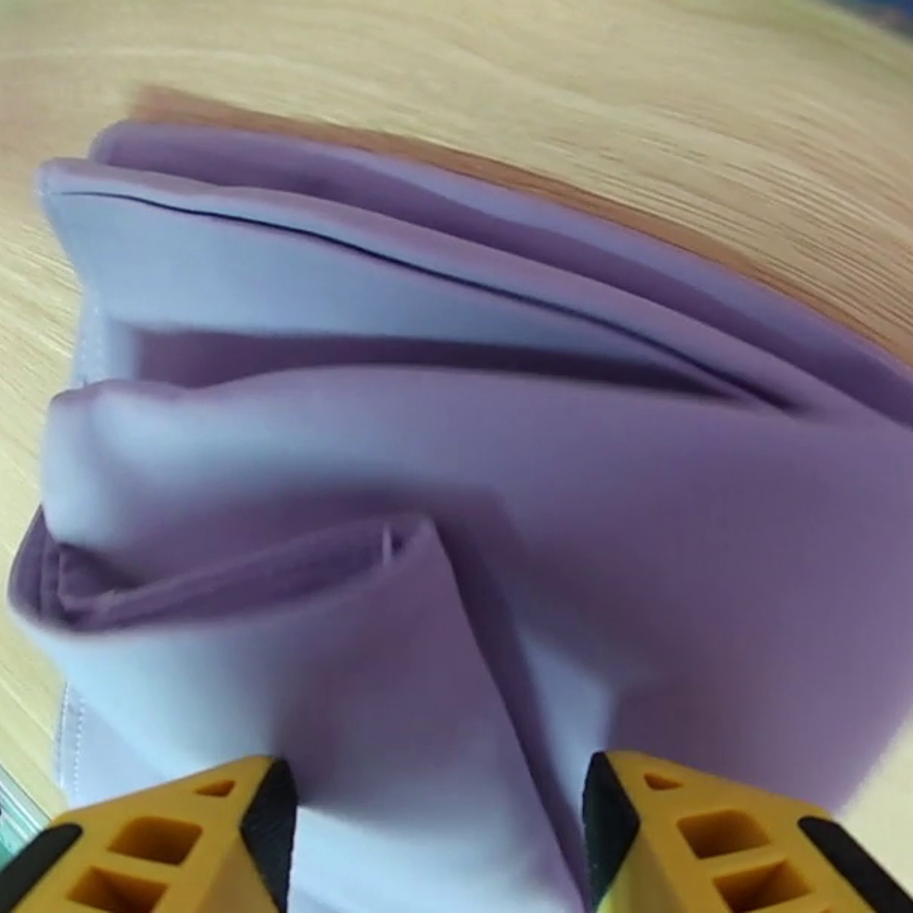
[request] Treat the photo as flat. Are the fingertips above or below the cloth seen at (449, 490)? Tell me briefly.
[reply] In the photo, the fingertips are below the cloth seen at (449, 490).
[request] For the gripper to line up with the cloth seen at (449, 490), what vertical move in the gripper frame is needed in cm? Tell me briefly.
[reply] Just 3.6 cm up.
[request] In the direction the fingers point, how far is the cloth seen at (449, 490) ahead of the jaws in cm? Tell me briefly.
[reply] Close to 3.0 cm.
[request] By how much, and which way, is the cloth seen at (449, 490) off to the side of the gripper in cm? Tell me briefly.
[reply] Probably 0.1 cm right.
